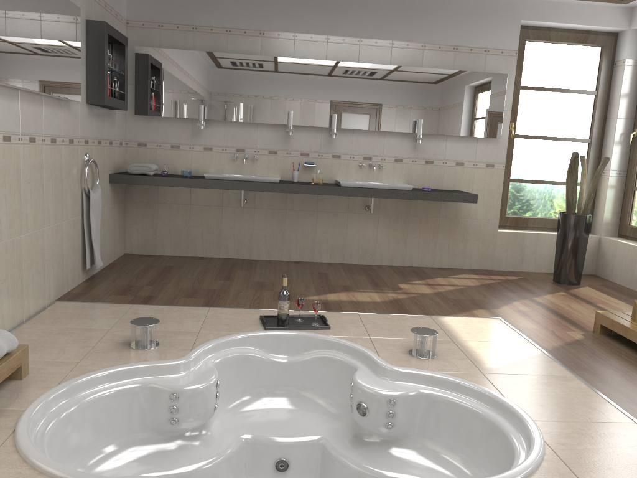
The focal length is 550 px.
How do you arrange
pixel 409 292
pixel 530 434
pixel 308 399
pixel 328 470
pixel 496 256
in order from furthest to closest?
pixel 496 256 → pixel 409 292 → pixel 308 399 → pixel 328 470 → pixel 530 434

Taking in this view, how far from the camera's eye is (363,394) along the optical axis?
2689mm

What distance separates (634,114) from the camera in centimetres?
542

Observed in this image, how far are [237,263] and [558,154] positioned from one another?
3.41 metres

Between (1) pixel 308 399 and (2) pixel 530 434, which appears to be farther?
(1) pixel 308 399

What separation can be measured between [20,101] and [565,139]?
4868 millimetres

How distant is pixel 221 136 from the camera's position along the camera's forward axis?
5.17m

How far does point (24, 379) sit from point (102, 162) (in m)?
2.44

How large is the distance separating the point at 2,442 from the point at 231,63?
385cm

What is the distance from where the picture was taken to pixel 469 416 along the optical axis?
2558mm

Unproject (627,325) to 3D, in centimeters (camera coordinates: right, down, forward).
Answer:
(188, 53, 336)

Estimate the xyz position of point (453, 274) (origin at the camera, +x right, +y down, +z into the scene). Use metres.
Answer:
(1.28, 0.34, 5.22)

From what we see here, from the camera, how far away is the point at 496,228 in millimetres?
5500

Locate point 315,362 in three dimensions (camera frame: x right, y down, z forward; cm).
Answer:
(-2, 70, 315)

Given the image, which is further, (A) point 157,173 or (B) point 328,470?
(A) point 157,173

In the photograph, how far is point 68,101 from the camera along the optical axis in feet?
12.1

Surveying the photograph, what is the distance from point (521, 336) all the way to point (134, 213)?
3593 millimetres

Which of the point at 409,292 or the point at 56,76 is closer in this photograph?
the point at 56,76

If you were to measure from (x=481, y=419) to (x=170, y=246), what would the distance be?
361 centimetres

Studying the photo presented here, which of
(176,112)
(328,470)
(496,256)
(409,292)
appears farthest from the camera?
(496,256)

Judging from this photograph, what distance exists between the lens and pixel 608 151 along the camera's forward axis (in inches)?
218

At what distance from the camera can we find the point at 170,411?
2560mm

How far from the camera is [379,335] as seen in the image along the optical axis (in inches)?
130
